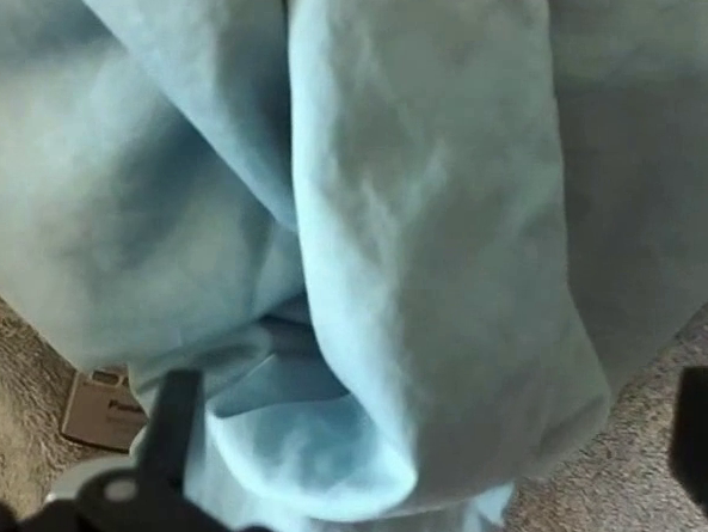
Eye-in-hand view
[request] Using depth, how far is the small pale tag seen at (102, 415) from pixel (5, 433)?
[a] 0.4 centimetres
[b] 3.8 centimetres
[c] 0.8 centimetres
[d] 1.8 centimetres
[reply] b
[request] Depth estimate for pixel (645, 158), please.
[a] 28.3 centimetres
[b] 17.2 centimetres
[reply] a
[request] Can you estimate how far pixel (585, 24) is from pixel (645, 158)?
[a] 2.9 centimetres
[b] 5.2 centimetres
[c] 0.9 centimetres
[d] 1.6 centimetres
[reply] b
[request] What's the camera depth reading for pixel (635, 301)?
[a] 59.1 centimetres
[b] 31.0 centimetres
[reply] b
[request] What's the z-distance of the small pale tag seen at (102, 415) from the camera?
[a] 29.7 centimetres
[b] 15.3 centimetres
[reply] a
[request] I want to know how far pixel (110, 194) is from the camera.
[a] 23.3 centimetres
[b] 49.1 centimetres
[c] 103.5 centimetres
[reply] a
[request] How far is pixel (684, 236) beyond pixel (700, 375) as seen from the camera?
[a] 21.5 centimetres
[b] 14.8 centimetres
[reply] b
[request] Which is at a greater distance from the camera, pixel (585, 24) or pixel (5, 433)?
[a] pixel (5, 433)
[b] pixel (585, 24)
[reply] a
